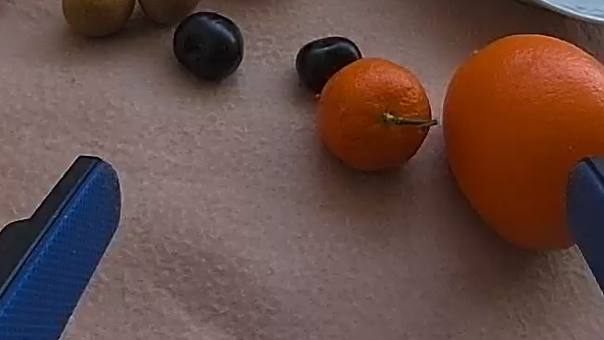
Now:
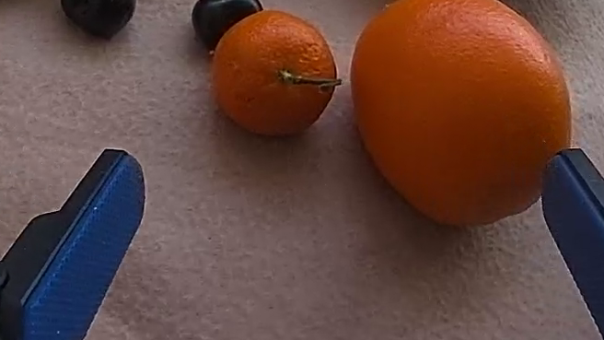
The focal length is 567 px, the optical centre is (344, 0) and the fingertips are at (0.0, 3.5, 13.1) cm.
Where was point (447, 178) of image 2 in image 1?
[529, 208]
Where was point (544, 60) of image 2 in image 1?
out of view
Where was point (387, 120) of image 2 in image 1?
[476, 157]
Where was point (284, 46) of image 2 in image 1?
[387, 91]
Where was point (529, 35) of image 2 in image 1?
out of view
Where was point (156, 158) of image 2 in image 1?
[266, 191]
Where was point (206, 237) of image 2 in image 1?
[314, 262]
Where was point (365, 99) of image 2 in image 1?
[456, 138]
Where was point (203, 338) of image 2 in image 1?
out of view
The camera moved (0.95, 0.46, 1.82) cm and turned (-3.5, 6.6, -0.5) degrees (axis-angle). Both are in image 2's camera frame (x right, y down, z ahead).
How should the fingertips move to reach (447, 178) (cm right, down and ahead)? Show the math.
In image 1: (529, 208)
Lens distortion: too large to triangulate
Depth ≈ 14.8 cm
Right of the camera ≈ 2.8 cm
Down from the camera ≈ 4.9 cm
From the fingertips = (right, down, depth) - fingertips = (2.8, 4.9, 14.8) - (0.0, 3.5, 13.1) = (2.8, 1.4, 1.7) cm
Would closing now pinch that exact spot? maybe
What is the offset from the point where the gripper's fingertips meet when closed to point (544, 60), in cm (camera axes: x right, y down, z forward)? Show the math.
In image 1: out of view, so can't triangulate
Depth ≈ 15.6 cm
Right of the camera ≈ 5.8 cm
Down from the camera ≈ 1.7 cm
From the fingertips = (right, down, depth) - fingertips = (5.8, 1.7, 15.6) - (0.0, 3.5, 13.1) = (5.8, -1.8, 2.5) cm
Would closing now pinch that exact spot? no
